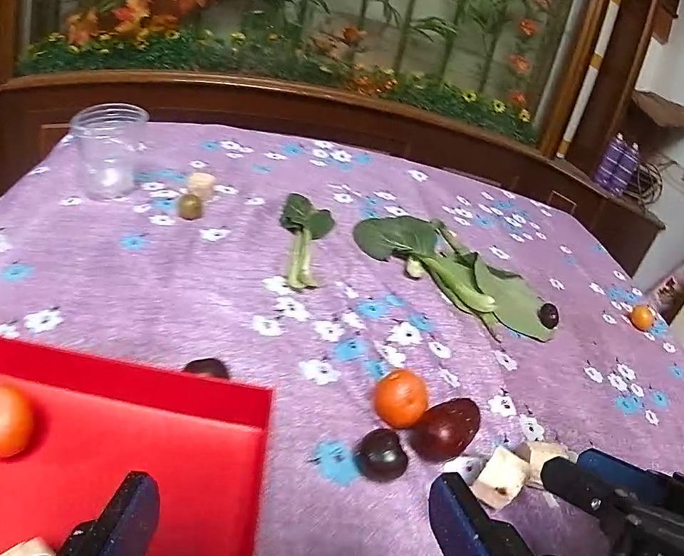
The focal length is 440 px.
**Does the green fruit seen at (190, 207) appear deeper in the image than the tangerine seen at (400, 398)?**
Yep.

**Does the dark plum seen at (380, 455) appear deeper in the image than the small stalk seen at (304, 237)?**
Nope.

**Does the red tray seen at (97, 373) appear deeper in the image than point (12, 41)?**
Nope.

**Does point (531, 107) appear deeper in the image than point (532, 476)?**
Yep.

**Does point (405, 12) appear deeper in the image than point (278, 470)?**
Yep.

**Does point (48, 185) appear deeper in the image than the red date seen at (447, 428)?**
Yep.

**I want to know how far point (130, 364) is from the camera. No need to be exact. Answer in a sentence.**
By my estimate, point (130, 364) is 197 millimeters from the camera.

